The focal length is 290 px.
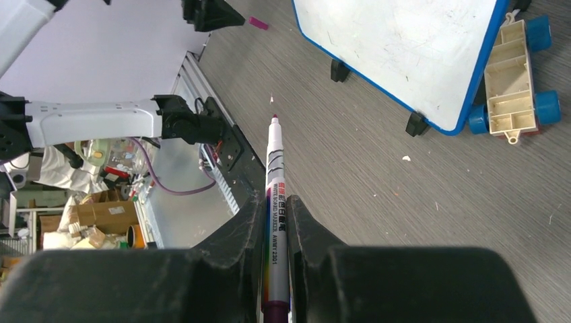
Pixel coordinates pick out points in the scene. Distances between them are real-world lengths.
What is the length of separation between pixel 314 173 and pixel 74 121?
392mm

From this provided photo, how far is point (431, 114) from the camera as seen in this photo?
0.994 feet

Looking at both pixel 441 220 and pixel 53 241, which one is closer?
pixel 441 220

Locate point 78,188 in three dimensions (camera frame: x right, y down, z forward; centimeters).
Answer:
(-116.7, 13.5, 165.5)

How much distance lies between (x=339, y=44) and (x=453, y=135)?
0.186 metres

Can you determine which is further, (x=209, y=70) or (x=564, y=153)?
(x=209, y=70)

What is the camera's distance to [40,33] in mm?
630

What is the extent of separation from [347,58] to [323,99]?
0.269 feet

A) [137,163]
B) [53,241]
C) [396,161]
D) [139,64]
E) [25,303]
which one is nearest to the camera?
[25,303]

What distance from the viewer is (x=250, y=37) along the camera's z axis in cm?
60.8

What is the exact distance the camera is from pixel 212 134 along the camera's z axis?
2.032 feet

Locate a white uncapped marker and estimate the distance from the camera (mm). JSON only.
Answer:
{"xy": [276, 175], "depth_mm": 149}

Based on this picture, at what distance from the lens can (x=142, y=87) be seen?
82.7cm

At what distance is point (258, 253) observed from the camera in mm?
104

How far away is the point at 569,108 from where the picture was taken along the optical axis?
0.831 feet

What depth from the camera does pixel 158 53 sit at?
0.780 metres

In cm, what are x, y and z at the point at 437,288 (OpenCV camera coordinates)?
(1.7, 1.4, 3.2)

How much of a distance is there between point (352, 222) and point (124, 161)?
770mm
